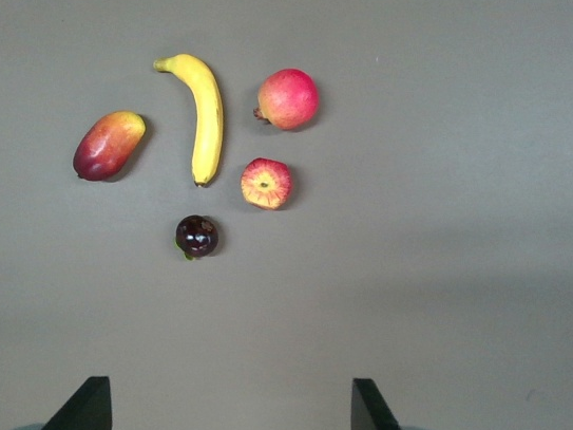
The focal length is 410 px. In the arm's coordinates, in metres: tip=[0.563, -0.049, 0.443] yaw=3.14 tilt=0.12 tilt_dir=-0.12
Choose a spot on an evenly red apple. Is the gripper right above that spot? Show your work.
Evenly red apple: at (266, 176)
Spot straight below the gripper: (285, 263)
Offset right in the image ≈ -0.019 m
Offset up in the image ≈ 0.121 m
Image right, in the arm's axes = (cos(yaw), sin(yaw)) = (cos(3.14), sin(3.14)) = (-1.000, 0.002)
Image up, in the arm's axes = (-sin(yaw), cos(yaw)) = (-0.002, -1.000)
Move = offset right × image right + offset up × image up = -0.019 × (-1.000, 0.002) + 0.121 × (-0.002, -1.000) = (0.019, -0.121) m
New position = tip + move = (0.563, -0.049) + (0.019, -0.121) = (0.582, -0.170) m
Length of the move = √(0.019² + (-0.121)²) = 0.122 m
Lined up (within 0.02 m)? 0.122 ≥ 0.02, so no
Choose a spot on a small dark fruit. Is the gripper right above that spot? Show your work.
Small dark fruit: at (195, 231)
Spot straight below the gripper: (285, 263)
Offset right in the image ≈ -0.120 m
Offset up in the image ≈ 0.051 m
Image right, in the arm's axes = (cos(yaw), sin(yaw)) = (cos(3.14), sin(3.14)) = (-1.000, 0.002)
Image up, in the arm's axes = (-sin(yaw), cos(yaw)) = (-0.002, -1.000)
Move = offset right × image right + offset up × image up = -0.120 × (-1.000, 0.002) + 0.051 × (-0.002, -1.000) = (0.120, -0.051) m
New position = tip + move = (0.563, -0.049) + (0.120, -0.051) = (0.683, -0.100) m
Length of the move = √(0.120² + (-0.051)²) = 0.130 m
Lined up (within 0.02 m)? 0.130 ≥ 0.02, so no
